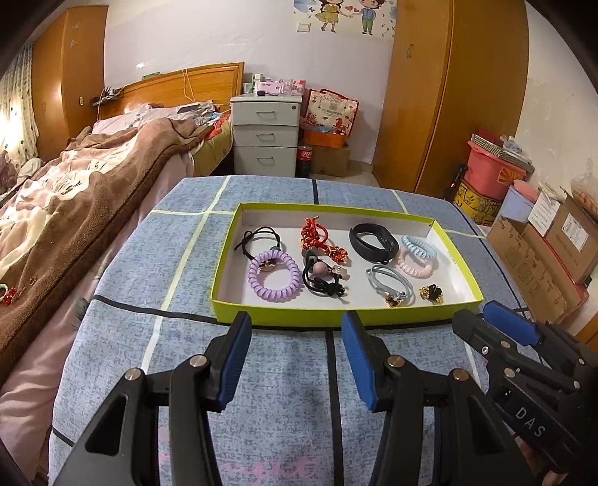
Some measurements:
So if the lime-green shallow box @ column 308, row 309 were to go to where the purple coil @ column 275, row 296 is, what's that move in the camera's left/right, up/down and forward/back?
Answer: 2.9 cm to the left, 0.4 cm up, 3.8 cm forward
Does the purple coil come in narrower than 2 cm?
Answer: no
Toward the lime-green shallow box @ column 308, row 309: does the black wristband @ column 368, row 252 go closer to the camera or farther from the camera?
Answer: closer
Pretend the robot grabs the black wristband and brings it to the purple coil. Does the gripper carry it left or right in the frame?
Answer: left
